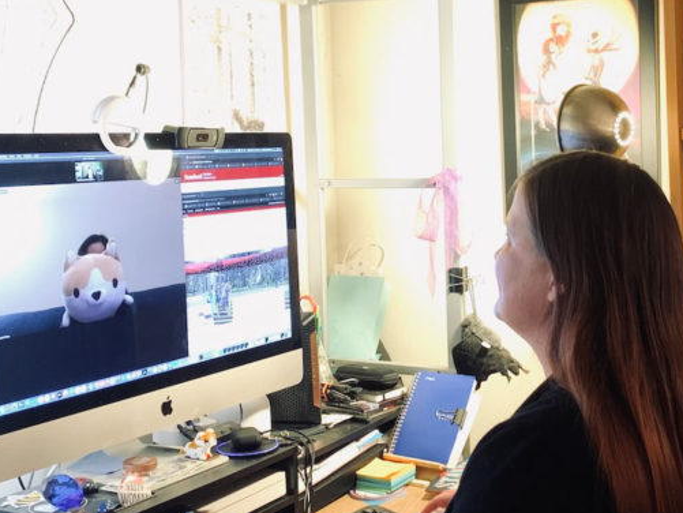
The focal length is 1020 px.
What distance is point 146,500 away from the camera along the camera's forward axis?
146 centimetres

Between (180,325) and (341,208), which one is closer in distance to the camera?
(180,325)

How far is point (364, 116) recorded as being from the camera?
2557 mm

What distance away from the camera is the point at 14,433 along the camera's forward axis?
132cm

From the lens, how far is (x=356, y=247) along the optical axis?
259 cm

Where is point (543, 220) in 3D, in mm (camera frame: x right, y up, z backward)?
(222, 40, -1105)

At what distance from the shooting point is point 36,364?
1.36 m

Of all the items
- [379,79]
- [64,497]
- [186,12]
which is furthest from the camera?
[379,79]

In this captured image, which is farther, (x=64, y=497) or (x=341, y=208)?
(x=341, y=208)

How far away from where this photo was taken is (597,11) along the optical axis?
224cm

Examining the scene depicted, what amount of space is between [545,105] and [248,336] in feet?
3.28

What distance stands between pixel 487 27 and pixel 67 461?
145cm

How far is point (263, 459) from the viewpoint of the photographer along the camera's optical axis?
63.8 inches

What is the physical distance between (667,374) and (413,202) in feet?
4.84

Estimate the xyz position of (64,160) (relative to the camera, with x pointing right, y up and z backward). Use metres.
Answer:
(-0.36, 0.13, -1.39)

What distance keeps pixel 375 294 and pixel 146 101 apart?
0.63 m

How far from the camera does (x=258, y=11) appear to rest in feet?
7.54

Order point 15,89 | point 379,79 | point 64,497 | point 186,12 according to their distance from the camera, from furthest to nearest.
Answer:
point 379,79 > point 186,12 > point 15,89 > point 64,497

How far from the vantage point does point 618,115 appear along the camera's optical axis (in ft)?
6.76

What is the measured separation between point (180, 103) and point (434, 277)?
2.34 ft

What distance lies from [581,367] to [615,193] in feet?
0.64

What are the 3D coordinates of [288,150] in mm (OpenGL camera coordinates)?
(-88, 180, -1755)

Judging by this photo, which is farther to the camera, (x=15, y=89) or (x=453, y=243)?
(x=453, y=243)
